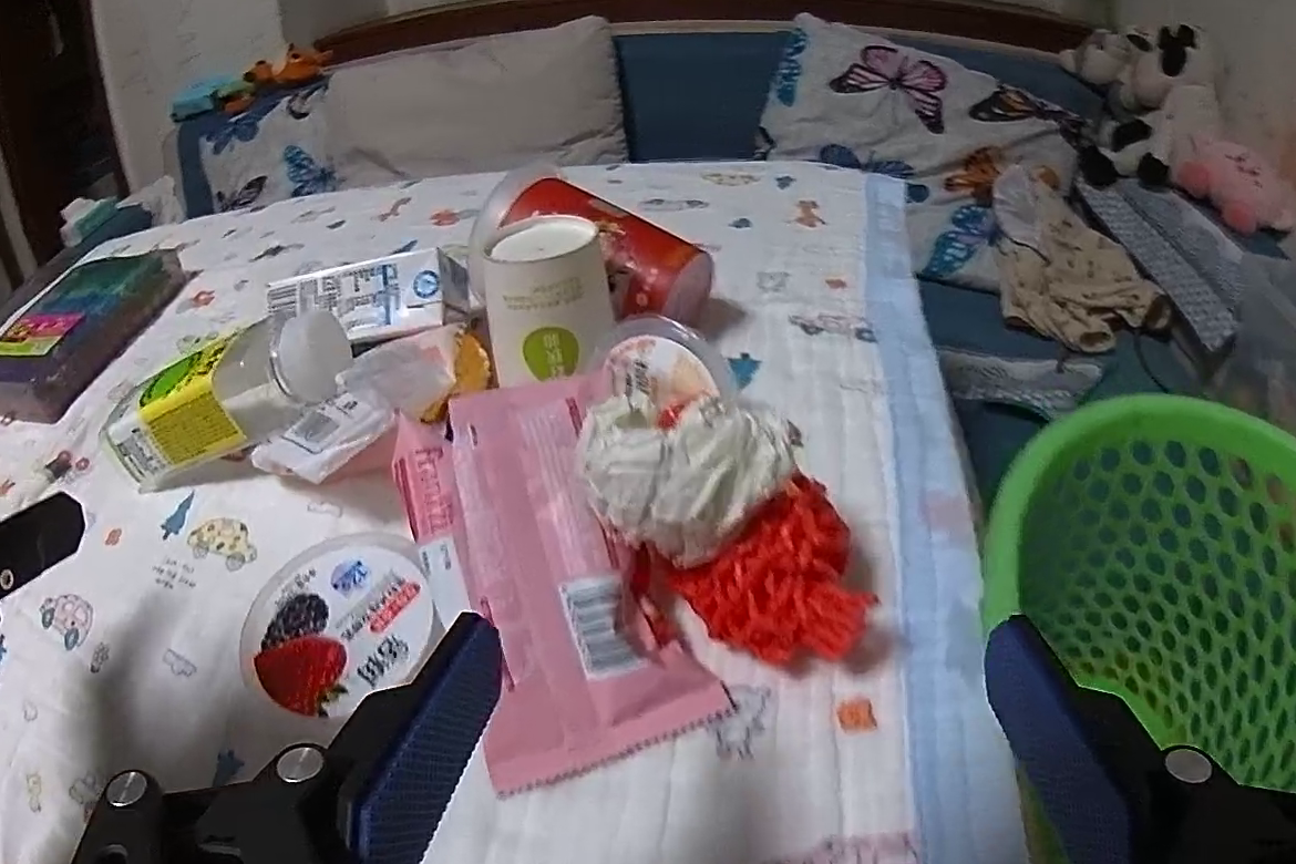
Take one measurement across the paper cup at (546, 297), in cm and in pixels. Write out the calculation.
Actual size: about 5.3 cm
Opposite edges: (486, 307), (608, 287)
Size in pixels = sqrt((608 - 486)^2 + (307 - 287)^2) = 124 px
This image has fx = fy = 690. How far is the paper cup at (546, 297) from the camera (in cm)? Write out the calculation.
Depth = focal length * actual size / size in pixels = 690 * 5.3 / 124 = 29.5 cm
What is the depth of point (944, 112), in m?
1.08
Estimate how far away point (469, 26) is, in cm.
134.5
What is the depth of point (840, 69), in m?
1.08
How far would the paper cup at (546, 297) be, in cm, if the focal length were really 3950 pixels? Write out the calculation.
Depth = focal length * actual size / size in pixels = 3950 * 5.3 / 124 = 168.8 cm
